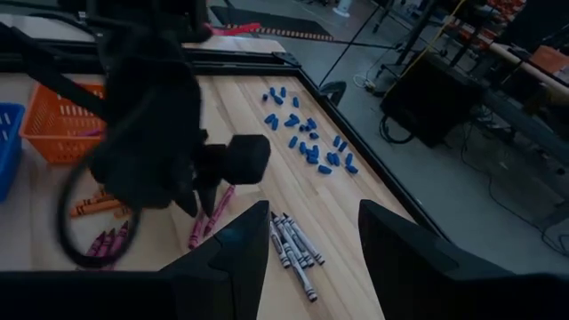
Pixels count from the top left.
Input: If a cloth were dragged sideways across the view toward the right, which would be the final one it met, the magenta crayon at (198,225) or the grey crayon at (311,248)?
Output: The grey crayon.
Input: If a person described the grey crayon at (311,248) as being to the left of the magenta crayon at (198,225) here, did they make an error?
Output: Yes.
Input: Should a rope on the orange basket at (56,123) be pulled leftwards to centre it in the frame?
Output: No.
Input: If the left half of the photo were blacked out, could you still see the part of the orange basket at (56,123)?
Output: No.
